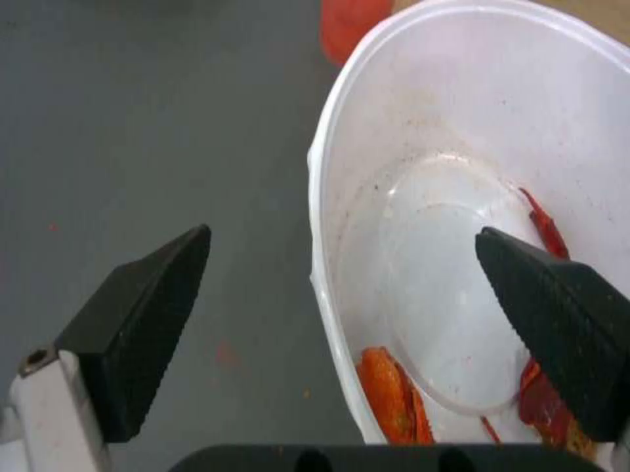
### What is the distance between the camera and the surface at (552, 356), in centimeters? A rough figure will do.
9 centimeters

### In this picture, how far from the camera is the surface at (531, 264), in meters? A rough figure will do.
0.09 meters

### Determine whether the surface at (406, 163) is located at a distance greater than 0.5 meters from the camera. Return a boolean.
false

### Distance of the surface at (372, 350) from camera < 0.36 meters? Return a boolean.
true

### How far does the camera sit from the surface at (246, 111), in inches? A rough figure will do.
10 inches

